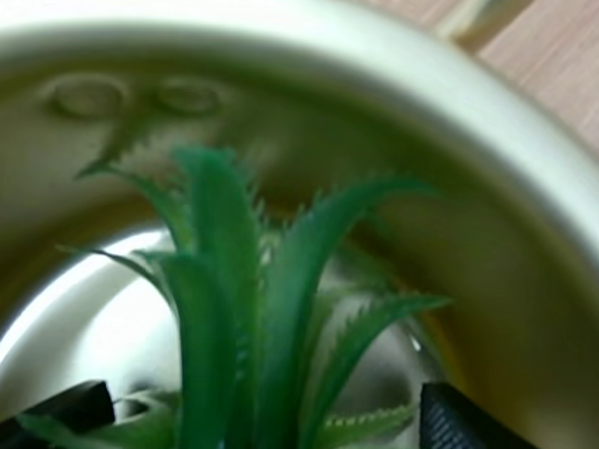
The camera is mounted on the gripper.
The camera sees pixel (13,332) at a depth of 135 millimetres.
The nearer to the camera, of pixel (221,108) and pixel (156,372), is pixel (221,108).
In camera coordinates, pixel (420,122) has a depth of 73 millimetres.
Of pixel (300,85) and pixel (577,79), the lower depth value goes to pixel (300,85).
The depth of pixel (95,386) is 109 millimetres.
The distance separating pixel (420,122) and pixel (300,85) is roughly 17 millimetres.
